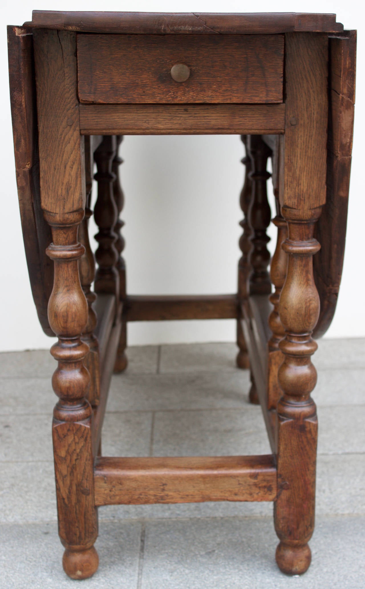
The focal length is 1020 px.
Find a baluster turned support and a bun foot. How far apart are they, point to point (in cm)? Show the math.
Baluster turned support: pixel (298, 395), depth ≈ 140.0 cm
Bun foot: pixel (80, 563), depth ≈ 143.5 cm
Offset across the image ≈ 38.6 cm
Depth offset = 143.5 − 140.0 = 3.5 cm
Straight-line distance = √(offset across the image² + depth offset²) = √(38.6² + 3.5²) = 38.8 cm
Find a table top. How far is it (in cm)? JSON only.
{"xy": [186, 22], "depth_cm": 122.5}
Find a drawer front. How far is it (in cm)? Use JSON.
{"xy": [195, 53], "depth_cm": 127.1}
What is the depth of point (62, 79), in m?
1.280
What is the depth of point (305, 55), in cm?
128.1
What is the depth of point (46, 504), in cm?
163.2
